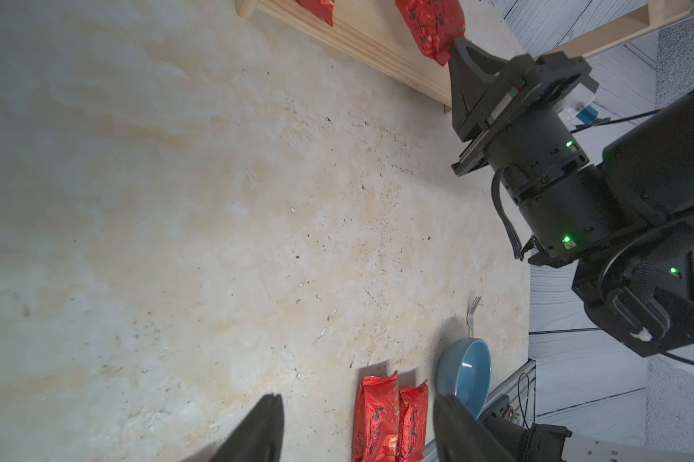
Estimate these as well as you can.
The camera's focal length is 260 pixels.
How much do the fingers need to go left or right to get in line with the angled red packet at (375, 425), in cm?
right: 2.6
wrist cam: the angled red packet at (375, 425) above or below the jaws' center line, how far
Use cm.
down: 19.6
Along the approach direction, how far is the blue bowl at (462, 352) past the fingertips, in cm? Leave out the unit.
21.1
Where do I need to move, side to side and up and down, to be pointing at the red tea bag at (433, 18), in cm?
right: 6.8 / up: 15.0
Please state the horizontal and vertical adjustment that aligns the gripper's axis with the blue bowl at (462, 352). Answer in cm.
right: 15.6 / down: 20.0
